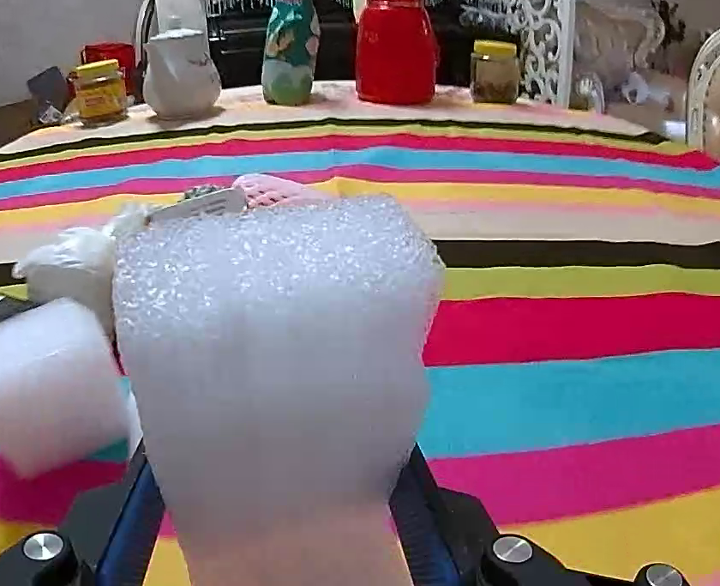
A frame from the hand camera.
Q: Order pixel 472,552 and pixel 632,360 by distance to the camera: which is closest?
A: Pixel 472,552 is nearer the lens.
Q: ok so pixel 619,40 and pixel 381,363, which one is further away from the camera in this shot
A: Pixel 619,40 is farther.
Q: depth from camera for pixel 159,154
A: Roughly 63.4 centimeters from the viewpoint.
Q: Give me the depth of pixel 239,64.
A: Depth: 228.7 centimeters.
